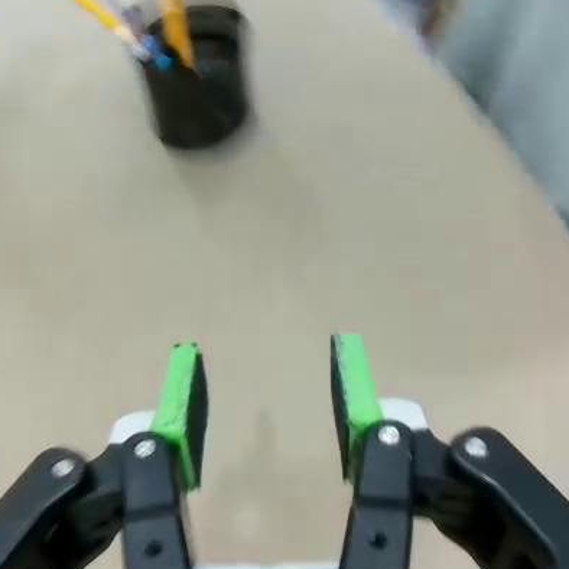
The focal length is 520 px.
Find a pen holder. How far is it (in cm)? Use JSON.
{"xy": [200, 101], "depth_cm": 35.3}
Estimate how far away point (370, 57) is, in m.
0.436
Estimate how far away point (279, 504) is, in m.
0.289
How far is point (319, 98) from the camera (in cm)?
41.6
